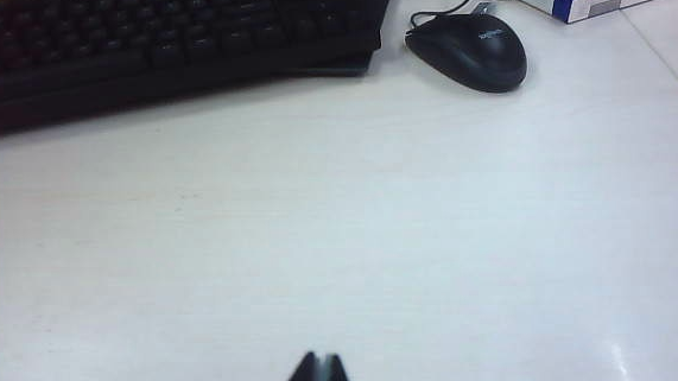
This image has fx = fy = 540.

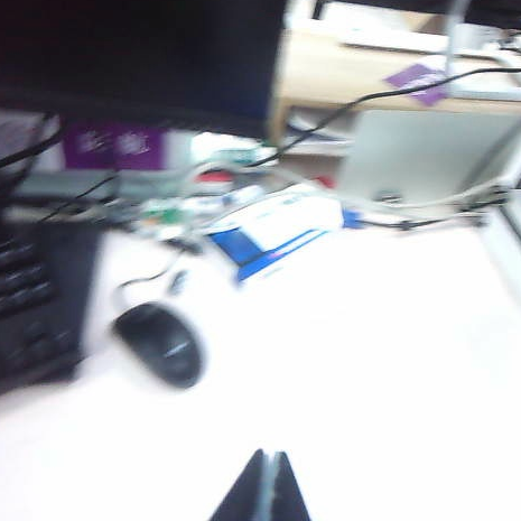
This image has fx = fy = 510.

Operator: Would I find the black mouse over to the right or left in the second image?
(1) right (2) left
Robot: 2
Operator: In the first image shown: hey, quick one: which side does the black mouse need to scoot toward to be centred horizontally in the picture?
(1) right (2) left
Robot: 2
